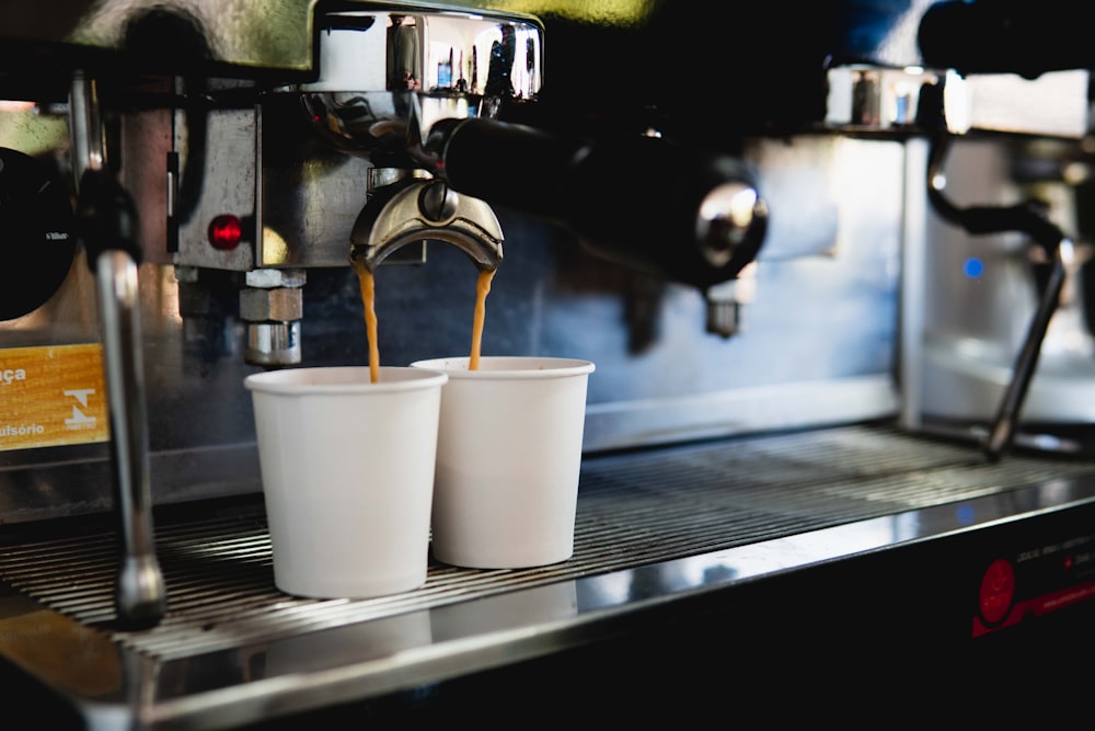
**What is the distance between the camera and the white cup rim located at (342,379)? Reply in plain English.**
I'd say 636 millimeters.

**Report the depth value at the black steam wand located at (122,354). Reply in plain English.**
It's 541 millimeters away.

**Tell me the distance between the black steam wand located at (122,354) and the black machine handle located at (613,194). Reply in plain English.**
About 146 millimeters, straight-line.

**What's the depth of the portafilter spout located at (424,221) in this frame? Reply in plain English.**
Roughly 629 millimeters.

